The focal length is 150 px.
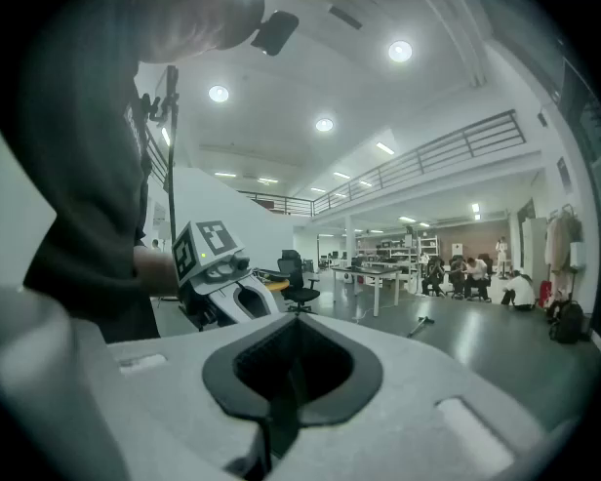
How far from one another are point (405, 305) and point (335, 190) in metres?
4.70

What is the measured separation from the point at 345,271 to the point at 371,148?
17.928ft

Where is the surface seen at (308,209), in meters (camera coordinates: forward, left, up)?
(7.174, -0.416, 1.554)

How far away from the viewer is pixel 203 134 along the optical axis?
4316 millimetres

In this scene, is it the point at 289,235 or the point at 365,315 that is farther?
the point at 289,235

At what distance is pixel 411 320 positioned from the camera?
1.83 meters

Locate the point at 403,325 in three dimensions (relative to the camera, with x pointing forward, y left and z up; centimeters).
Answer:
(174.5, -152.3, -126.1)

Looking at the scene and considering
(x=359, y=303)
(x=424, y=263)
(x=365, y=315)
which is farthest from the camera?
(x=424, y=263)

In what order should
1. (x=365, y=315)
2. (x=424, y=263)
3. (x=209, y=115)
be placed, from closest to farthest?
(x=365, y=315)
(x=209, y=115)
(x=424, y=263)

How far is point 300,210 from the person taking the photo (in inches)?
274.70

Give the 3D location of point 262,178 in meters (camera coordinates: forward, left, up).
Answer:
(8.111, 2.219, 3.700)

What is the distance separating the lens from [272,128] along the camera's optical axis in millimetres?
4514

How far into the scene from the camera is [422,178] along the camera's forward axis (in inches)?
103.73

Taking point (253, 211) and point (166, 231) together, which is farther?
point (253, 211)

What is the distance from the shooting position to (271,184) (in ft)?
28.93

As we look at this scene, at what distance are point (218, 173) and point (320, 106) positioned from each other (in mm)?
6357

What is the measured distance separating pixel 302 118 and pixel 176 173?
4317mm

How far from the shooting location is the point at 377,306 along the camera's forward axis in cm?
218.9

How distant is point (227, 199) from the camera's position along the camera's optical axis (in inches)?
152.99

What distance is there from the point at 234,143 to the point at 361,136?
5.11 metres

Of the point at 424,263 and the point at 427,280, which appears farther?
the point at 424,263

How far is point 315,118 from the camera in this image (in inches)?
158.47

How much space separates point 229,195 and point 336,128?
430.7cm
